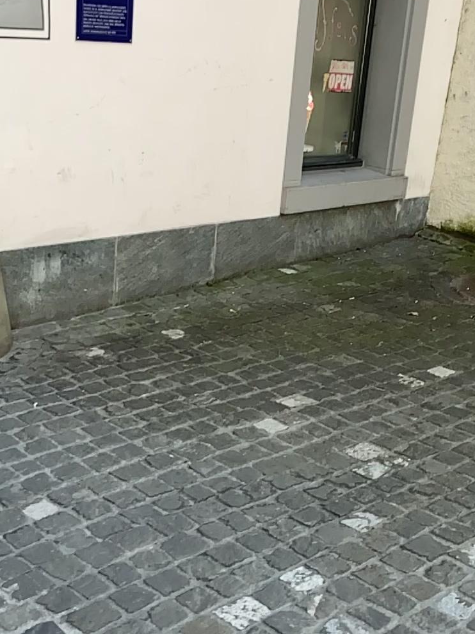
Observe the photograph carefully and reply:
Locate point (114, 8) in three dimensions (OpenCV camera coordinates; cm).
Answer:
(-48, -122, 413)

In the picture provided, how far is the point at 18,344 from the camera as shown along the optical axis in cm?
414

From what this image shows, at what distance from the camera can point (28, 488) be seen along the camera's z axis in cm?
299

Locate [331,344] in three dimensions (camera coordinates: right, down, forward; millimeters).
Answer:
(390, 115, 4252)

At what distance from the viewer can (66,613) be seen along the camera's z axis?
93.9 inches

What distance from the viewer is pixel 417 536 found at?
2.73 m

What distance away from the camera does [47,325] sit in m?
4.34

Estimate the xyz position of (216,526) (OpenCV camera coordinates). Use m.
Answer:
(-0.06, 0.57, 2.77)

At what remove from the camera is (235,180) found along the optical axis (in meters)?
4.96

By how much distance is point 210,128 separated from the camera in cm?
477

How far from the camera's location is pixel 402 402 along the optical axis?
3.67 metres

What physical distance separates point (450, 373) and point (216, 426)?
1065 mm

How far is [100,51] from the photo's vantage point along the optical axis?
166 inches
